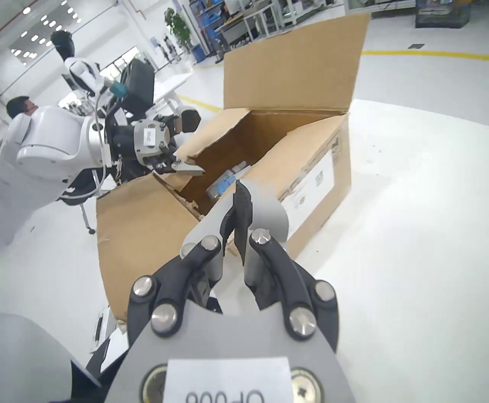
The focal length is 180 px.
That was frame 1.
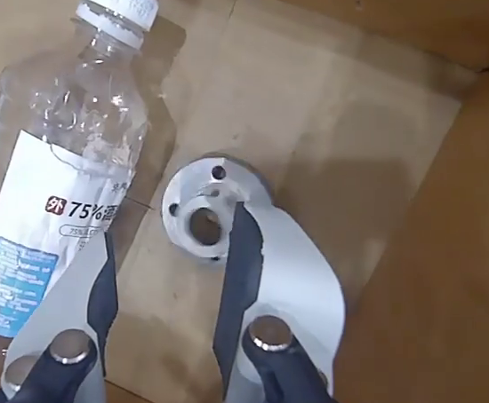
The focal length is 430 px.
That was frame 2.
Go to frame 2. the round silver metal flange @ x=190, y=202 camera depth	0.2m
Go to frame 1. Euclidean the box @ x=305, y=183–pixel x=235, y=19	5.8m
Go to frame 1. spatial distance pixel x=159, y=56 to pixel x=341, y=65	7.7m
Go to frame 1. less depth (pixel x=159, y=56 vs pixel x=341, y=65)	Pixel x=341, y=65
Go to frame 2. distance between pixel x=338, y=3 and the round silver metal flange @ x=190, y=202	0.1m
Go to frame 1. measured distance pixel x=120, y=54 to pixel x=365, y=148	8.2m
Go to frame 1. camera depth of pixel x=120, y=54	5.8m
